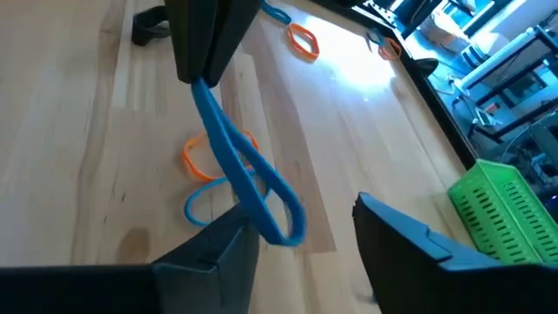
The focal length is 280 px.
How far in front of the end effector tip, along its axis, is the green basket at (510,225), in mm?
168 mm
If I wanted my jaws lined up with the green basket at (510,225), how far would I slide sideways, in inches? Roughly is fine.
Right: 9 in
